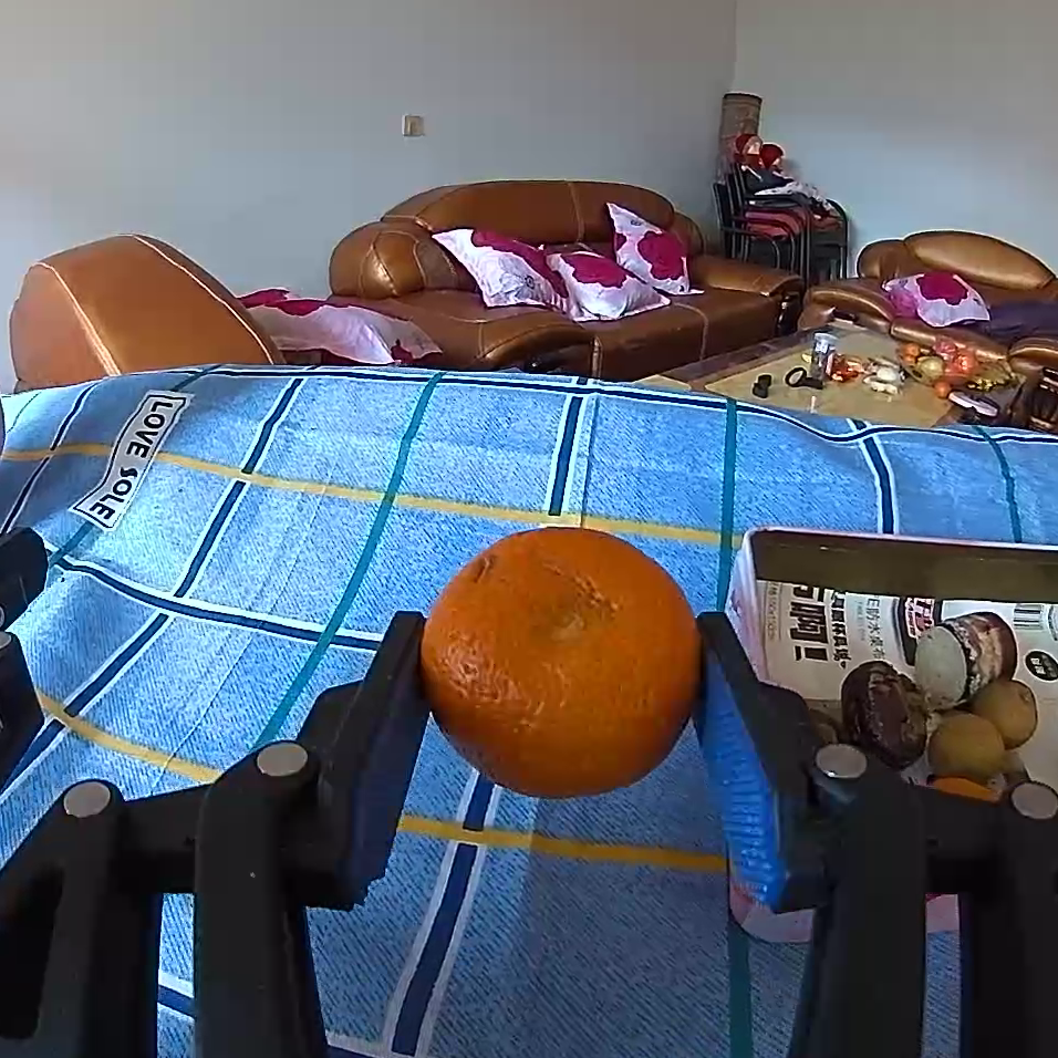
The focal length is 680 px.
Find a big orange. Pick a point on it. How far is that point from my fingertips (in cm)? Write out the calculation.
Where the fingertips would meet: at (559, 639), depth ≈ 12.9 cm
Big orange: at (561, 651), depth ≈ 9.4 cm
Ahead = object depth - fingertip depth = 9.4 - 12.9 = -3.5 cm
Right of the fingertips ≈ 0.0 cm
Down from the fingertips ≈ -0.8 cm
Total distance = √(ahead² + right² + down²) = √((-3.5)² + 0.0² + (-0.8)²) = 3.6 cm
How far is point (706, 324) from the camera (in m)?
2.632
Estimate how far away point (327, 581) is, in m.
0.280
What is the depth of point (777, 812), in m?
0.065
